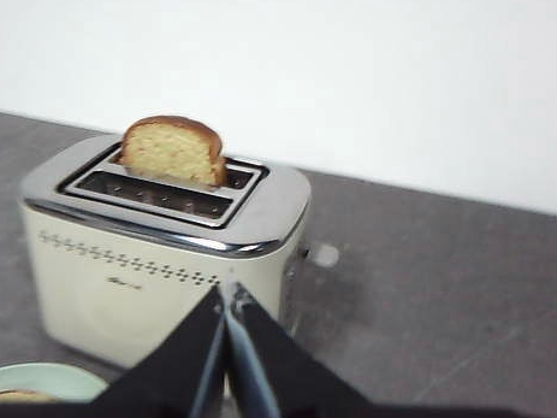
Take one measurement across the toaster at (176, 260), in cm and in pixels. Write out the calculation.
Physical size ~ 22.1 cm
Endpoints: (26, 233), (284, 281)
Size in the image = sqrt((284 - 26)**2 + (281 - 233)**2) = 262 px
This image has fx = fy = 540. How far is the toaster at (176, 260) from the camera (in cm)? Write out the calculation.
Distance from the camera = focal length * physical size / size in the image = 540 * 22.1 / 262 = 45.5 cm
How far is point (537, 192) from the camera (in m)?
0.769
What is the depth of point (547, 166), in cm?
74.6
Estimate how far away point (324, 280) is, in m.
0.646
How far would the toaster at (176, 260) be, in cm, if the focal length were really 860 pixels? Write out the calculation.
Distance from the camera = focal length * physical size / size in the image = 860 * 22.1 / 262 = 72.5 cm
